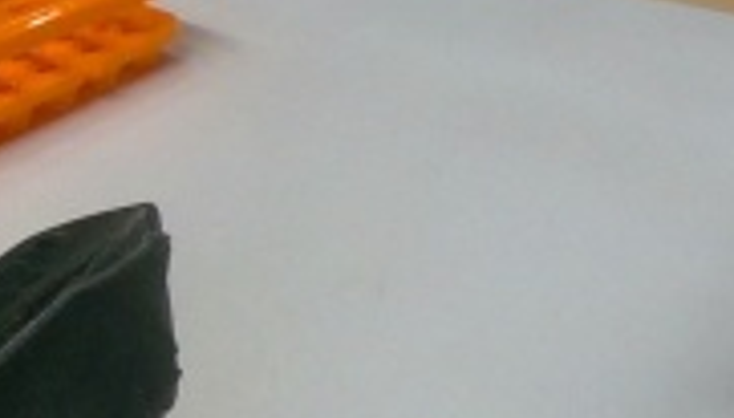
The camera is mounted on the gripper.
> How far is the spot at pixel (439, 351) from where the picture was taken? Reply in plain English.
The camera is 26.2cm from the spot at pixel (439, 351).
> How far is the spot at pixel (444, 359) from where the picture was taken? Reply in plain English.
The camera is 25.9cm from the spot at pixel (444, 359).
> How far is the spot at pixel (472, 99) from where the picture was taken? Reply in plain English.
The camera is 37.8cm from the spot at pixel (472, 99).
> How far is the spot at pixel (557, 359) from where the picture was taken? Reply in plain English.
The camera is 25.1cm from the spot at pixel (557, 359).
